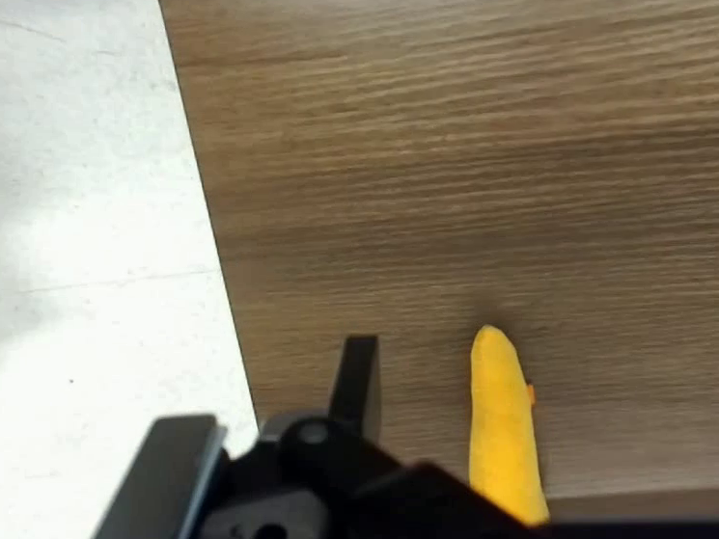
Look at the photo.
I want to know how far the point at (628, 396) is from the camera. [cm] about 31.3 cm
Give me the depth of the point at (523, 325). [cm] about 31.3 cm
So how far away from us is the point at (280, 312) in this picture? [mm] about 334 mm
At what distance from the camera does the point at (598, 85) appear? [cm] about 27.7 cm
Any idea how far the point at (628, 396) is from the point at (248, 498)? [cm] about 24.8 cm
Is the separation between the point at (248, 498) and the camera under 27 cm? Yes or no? yes
